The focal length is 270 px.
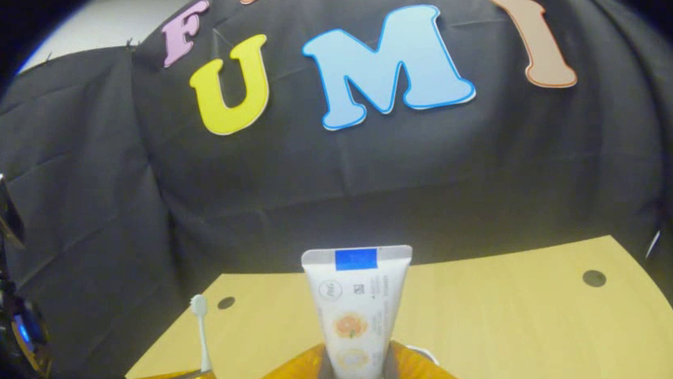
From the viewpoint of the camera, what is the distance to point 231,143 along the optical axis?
2.442ft

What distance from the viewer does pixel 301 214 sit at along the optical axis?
70.4 centimetres

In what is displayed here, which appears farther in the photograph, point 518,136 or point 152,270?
point 152,270

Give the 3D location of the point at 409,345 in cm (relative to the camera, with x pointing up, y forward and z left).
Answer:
(-26.5, 31.5, -10.9)

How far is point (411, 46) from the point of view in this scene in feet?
1.591

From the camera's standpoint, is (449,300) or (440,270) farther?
(440,270)

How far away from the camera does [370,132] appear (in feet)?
1.889

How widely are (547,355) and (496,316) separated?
0.126 metres

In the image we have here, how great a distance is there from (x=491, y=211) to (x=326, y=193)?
402 mm

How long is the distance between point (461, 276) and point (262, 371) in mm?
426

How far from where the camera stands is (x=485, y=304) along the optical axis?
1.130ft

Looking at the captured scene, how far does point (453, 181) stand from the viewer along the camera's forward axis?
521 millimetres

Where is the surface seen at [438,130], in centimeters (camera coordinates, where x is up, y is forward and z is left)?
(14.9, 51.0, -21.2)

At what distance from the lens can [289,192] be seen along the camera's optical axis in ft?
2.307

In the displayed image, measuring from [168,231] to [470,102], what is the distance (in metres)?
1.133

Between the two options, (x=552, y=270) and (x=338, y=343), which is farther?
(x=552, y=270)

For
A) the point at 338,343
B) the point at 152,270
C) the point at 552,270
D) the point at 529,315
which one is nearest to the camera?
the point at 338,343

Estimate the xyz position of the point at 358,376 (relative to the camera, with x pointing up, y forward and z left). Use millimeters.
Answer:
(-105, 98, -9)

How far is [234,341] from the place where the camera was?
0.408 meters

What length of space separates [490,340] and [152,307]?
106.1 cm

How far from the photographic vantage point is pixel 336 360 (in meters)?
0.100

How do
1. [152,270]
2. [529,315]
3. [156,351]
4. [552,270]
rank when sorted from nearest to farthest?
[529,315] < [552,270] < [156,351] < [152,270]

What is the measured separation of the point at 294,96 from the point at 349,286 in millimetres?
639
